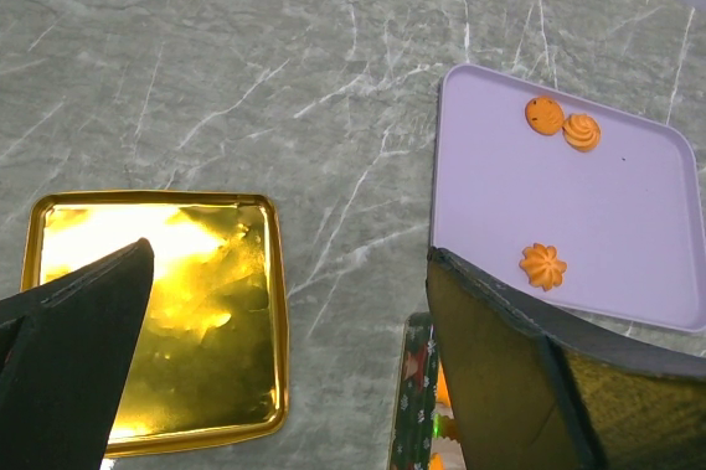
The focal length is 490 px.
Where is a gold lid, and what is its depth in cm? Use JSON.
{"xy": [197, 319], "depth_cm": 35.3}
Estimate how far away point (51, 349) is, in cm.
9.1
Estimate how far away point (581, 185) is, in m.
0.482
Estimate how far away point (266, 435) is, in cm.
34.5
